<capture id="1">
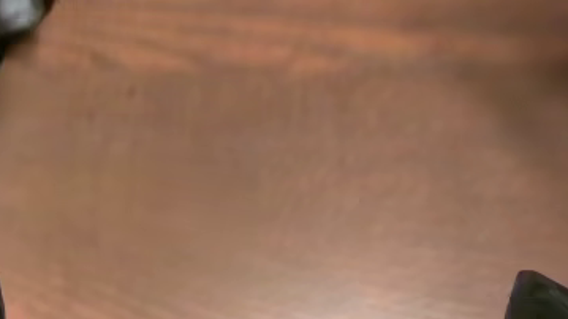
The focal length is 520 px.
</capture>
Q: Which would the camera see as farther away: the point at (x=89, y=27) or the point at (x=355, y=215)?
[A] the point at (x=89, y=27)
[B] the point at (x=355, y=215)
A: A
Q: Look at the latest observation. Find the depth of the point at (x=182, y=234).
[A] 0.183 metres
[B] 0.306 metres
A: B
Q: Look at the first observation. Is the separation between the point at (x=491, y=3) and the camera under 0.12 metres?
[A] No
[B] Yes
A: A
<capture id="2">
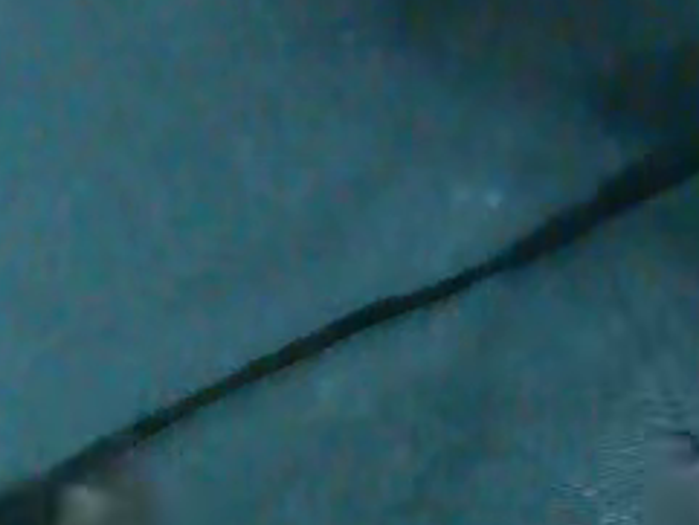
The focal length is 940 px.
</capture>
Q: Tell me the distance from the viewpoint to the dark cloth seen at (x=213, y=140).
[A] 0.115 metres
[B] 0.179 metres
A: B
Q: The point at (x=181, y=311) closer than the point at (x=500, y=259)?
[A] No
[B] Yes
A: A
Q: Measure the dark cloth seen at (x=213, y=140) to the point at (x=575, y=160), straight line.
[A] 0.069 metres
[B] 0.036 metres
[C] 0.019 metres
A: A
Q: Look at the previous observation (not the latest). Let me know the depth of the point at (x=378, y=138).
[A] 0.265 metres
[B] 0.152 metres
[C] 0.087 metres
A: A
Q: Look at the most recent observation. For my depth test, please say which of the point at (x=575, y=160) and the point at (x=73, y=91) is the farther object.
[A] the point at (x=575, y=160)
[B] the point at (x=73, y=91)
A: B
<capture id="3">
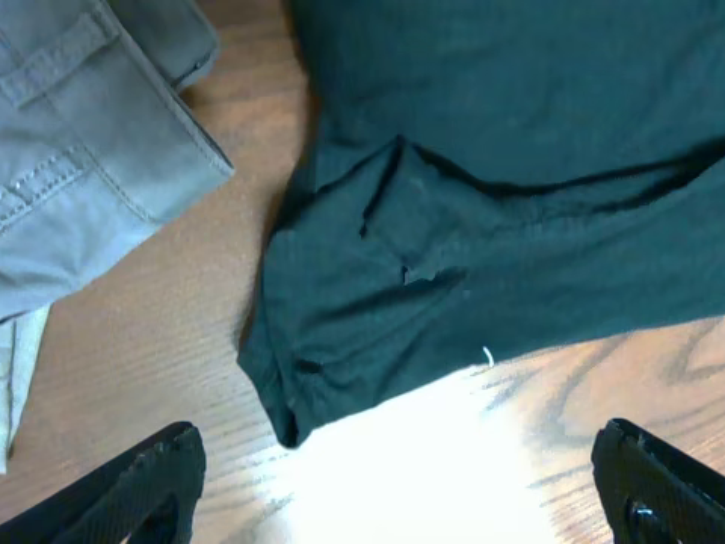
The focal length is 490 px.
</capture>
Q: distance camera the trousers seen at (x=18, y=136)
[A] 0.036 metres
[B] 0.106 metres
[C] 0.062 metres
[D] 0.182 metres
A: D
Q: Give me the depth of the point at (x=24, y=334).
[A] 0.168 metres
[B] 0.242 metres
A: B
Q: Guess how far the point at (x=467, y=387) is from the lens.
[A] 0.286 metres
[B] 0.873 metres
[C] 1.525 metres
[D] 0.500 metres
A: A
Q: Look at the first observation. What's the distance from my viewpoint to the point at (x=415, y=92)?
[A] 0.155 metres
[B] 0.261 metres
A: B
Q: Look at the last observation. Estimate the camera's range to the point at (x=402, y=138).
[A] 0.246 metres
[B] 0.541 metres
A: A
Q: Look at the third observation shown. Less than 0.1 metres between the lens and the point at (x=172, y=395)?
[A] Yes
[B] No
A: B
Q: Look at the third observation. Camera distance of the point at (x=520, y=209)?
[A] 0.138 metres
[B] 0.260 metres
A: B
